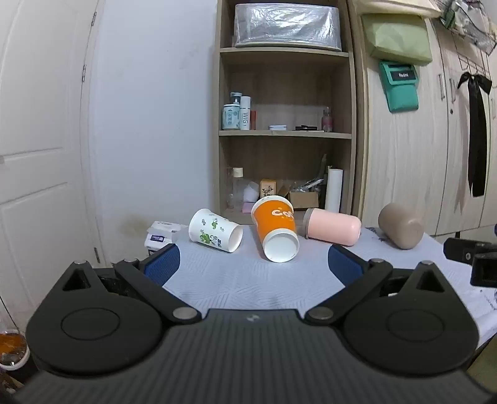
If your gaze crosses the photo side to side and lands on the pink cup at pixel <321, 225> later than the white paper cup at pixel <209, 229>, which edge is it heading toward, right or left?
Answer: right
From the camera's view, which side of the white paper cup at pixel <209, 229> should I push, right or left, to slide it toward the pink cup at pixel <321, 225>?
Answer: left
